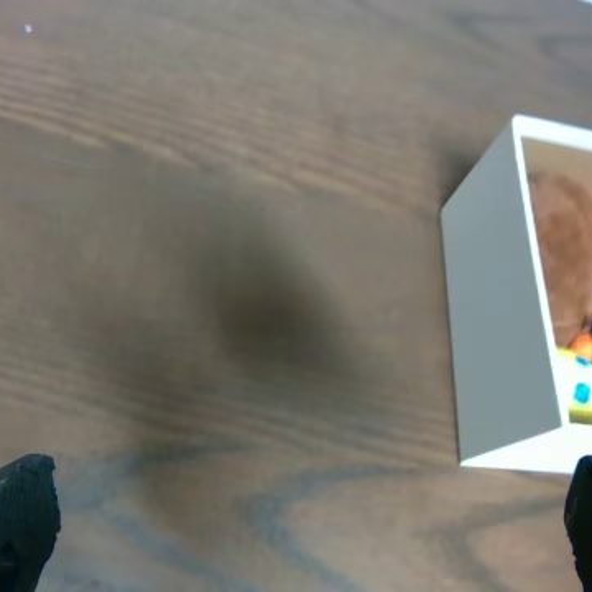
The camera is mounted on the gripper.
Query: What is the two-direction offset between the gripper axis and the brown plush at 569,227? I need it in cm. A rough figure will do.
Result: right: 15 cm / down: 3 cm
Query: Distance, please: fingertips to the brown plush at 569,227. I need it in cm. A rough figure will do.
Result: 27 cm
